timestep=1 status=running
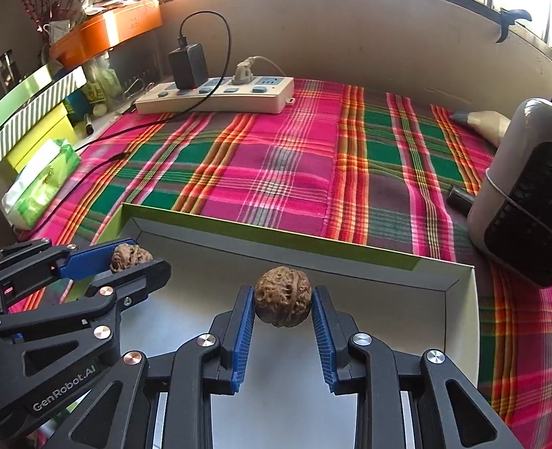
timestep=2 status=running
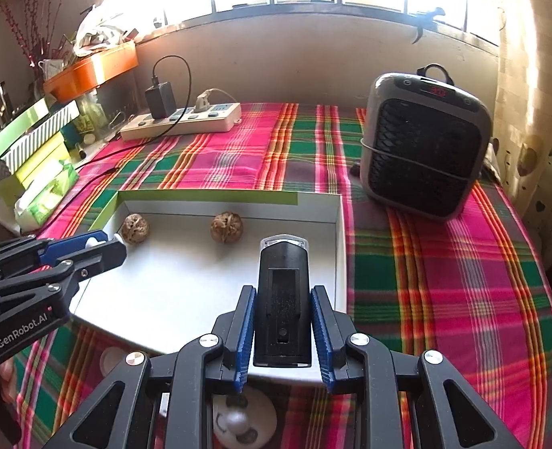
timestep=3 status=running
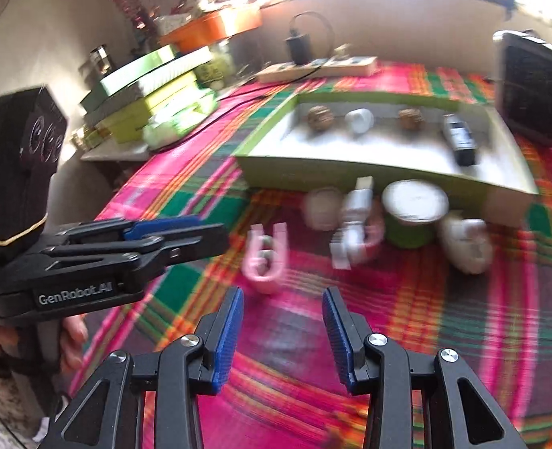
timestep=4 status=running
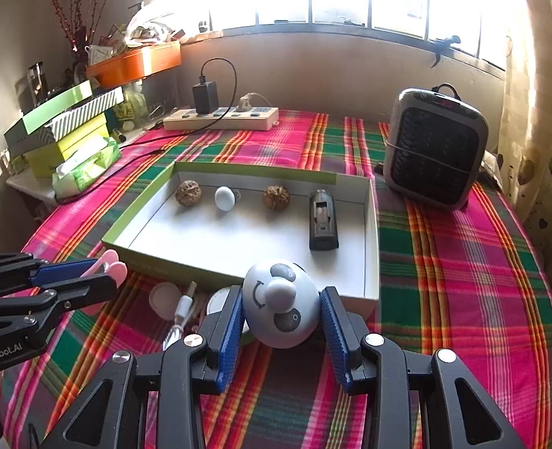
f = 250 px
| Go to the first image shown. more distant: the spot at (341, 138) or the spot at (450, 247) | The spot at (341, 138) |
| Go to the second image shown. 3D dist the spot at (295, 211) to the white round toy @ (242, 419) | 17.0 centimetres |
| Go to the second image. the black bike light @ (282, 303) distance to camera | 10.7 centimetres |
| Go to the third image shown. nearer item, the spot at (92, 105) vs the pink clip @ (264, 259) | The pink clip @ (264, 259) |
